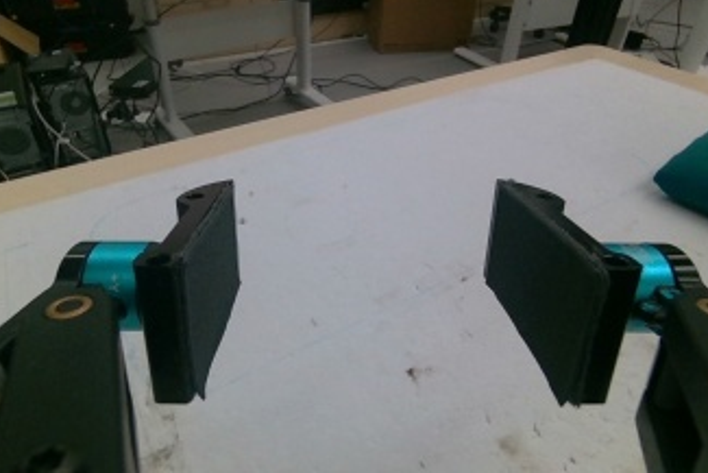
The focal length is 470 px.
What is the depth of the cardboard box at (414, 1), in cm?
248.6
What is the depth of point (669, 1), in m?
2.581
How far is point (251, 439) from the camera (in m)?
0.203
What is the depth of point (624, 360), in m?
0.235
